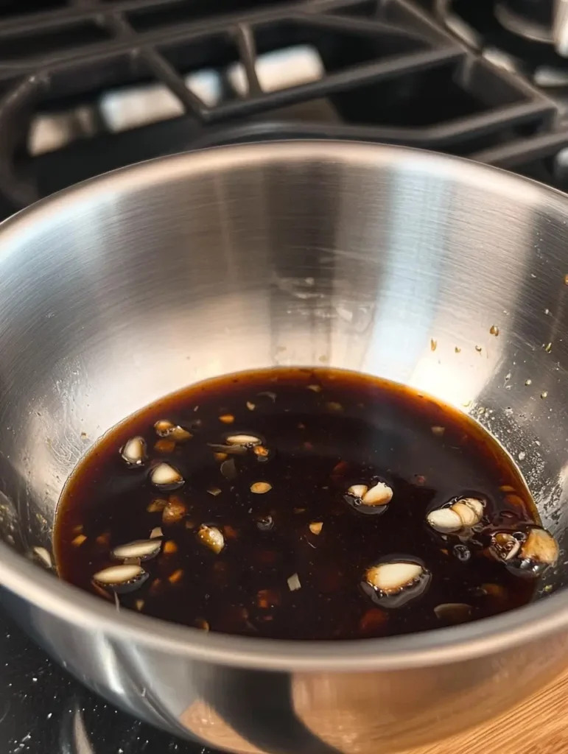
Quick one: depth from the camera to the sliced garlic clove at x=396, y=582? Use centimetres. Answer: 34 centimetres.
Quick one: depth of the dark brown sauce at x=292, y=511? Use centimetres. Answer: 37 centimetres.
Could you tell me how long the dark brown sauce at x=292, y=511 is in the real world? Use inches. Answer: 6 inches.
